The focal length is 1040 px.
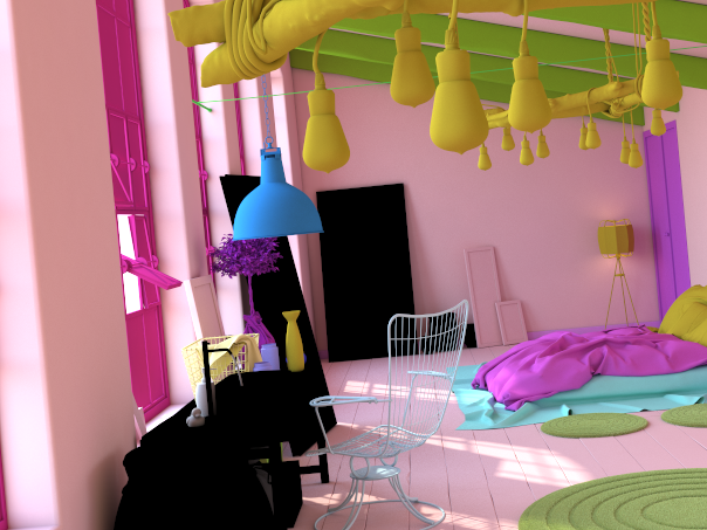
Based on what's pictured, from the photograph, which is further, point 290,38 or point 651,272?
point 651,272

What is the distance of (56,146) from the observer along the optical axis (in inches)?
166

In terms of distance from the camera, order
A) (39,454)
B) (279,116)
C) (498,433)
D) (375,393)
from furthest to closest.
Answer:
(279,116) > (375,393) > (498,433) > (39,454)

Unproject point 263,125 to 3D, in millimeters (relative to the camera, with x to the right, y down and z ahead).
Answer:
(-899, -1403, 10423)

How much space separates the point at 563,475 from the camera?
666 cm

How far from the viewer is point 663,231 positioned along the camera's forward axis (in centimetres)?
1287

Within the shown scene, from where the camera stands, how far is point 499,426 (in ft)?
27.2

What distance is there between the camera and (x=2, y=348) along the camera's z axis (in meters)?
3.91

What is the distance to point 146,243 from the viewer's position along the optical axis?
637 cm

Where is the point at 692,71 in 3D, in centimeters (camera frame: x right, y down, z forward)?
(320, -182, 967)

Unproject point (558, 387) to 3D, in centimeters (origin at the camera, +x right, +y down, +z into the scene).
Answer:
(176, 105, 891)

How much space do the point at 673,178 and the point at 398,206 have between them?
3.47m

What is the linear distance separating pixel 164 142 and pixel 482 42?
170 inches

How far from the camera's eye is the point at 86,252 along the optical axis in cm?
448

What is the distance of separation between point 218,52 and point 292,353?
4.40 m

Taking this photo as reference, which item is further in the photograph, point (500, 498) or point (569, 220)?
point (569, 220)

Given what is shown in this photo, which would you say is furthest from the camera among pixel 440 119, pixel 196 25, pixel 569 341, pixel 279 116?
pixel 279 116

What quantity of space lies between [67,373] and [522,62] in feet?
8.15

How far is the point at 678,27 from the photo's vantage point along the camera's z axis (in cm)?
771

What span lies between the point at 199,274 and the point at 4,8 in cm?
308

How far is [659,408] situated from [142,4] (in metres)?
5.11

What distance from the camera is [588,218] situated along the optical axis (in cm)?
1343

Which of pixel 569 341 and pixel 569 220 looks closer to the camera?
pixel 569 341
